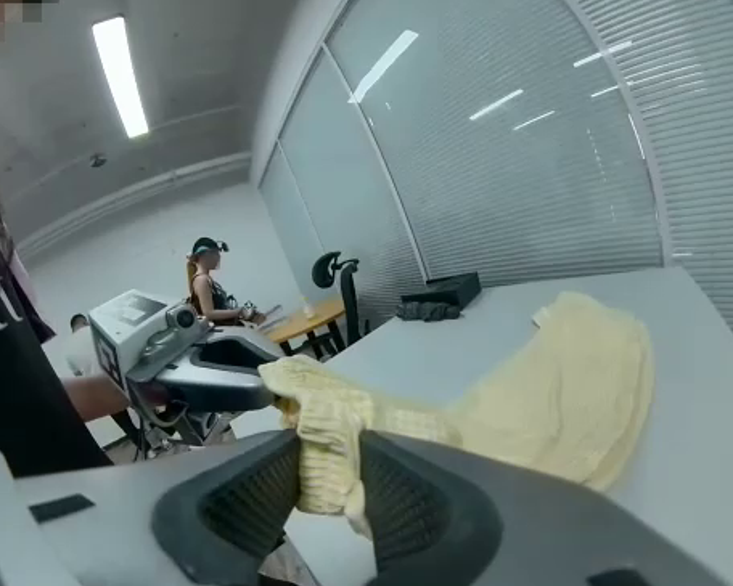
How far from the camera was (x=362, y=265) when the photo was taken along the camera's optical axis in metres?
1.815

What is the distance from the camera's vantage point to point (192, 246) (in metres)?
2.521

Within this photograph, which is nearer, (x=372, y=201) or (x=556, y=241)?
(x=556, y=241)

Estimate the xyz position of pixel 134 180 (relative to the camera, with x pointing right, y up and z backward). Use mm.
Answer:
(-2817, 1468, -2090)

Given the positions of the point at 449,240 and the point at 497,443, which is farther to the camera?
the point at 449,240

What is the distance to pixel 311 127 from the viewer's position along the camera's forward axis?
1.590 meters

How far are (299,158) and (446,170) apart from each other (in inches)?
53.92

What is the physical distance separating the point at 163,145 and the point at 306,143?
88.66 inches

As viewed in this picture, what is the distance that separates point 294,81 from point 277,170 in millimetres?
968

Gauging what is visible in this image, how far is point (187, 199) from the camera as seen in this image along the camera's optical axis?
99.38 inches

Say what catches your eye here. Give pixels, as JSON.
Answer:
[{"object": "pants", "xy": [561, 379]}]

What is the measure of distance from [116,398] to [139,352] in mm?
88

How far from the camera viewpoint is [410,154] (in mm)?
1117

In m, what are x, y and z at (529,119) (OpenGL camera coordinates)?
(0.574, 0.596, -0.679)

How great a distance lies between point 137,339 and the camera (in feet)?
0.501

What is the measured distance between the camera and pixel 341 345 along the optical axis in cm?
177.2

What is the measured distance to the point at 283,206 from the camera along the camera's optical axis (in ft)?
8.135

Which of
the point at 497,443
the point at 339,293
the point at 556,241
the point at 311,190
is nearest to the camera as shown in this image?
the point at 497,443
